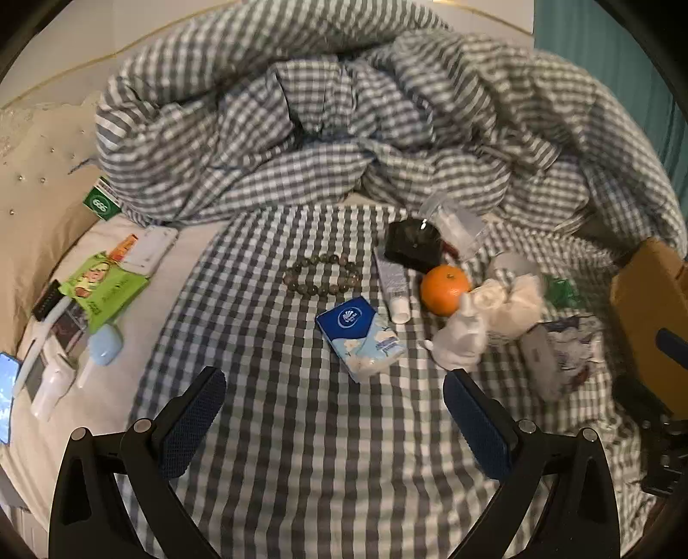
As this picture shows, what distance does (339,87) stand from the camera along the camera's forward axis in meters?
0.298

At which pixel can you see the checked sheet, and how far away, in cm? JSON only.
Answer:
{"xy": [301, 473], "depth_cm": 17.5}

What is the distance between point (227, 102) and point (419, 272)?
34.8 centimetres

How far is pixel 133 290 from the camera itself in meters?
0.276

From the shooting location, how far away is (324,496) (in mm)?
160

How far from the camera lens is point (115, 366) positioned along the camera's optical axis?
0.738 feet

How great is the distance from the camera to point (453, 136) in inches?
12.45

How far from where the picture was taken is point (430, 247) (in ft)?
0.967

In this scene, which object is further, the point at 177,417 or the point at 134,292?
the point at 134,292

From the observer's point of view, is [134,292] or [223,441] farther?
[134,292]

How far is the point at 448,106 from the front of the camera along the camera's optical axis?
263mm

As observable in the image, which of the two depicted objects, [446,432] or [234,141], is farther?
[234,141]

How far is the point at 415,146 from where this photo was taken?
0.355m

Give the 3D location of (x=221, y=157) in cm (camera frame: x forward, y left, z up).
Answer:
(31.4, 15.9, 19.3)

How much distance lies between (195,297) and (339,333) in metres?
0.169

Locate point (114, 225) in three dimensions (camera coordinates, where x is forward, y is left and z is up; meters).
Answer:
(0.409, 0.472, 0.147)

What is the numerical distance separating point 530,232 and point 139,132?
0.584 m

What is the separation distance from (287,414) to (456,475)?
154mm

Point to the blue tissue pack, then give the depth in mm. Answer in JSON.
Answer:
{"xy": [360, 340], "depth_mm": 229}
